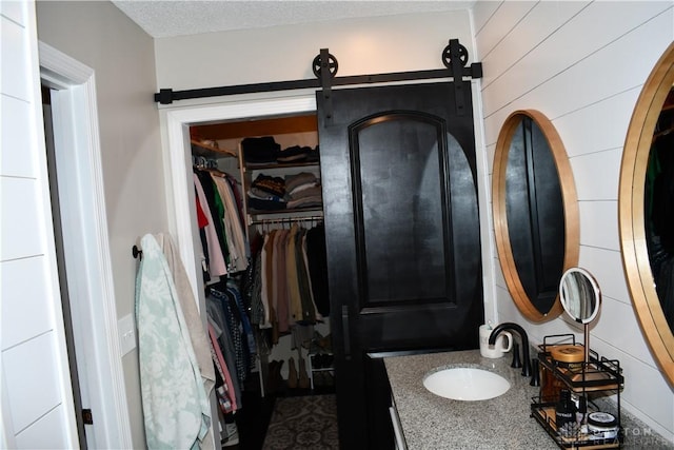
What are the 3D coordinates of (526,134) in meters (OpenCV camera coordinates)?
(0.67, -0.32, 1.49)

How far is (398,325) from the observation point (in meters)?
1.97

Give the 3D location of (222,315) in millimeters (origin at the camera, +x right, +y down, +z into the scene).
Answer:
(-732, 580, 2703)

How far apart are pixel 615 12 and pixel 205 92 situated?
5.30 ft

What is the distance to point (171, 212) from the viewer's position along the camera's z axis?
2.05 meters

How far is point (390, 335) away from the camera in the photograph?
6.47 feet

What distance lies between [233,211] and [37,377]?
240 cm

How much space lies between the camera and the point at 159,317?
5.50 ft

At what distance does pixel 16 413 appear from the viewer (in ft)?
2.06

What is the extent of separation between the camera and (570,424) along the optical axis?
3.55 ft

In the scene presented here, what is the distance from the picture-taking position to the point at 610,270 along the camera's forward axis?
43.2 inches

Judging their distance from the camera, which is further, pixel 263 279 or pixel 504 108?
pixel 263 279

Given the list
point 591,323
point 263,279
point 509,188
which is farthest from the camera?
point 263,279

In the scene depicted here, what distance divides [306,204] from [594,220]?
252cm

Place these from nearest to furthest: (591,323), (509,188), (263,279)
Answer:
1. (591,323)
2. (509,188)
3. (263,279)

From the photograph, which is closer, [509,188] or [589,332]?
[589,332]

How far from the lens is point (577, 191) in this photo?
1226 millimetres

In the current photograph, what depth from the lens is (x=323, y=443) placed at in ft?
8.84

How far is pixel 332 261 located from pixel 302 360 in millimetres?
1944

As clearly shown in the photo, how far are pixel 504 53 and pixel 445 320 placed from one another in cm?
117

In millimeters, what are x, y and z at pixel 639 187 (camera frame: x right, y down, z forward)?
(671, -84, 935)

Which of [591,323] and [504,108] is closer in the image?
[591,323]

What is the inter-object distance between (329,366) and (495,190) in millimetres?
2338
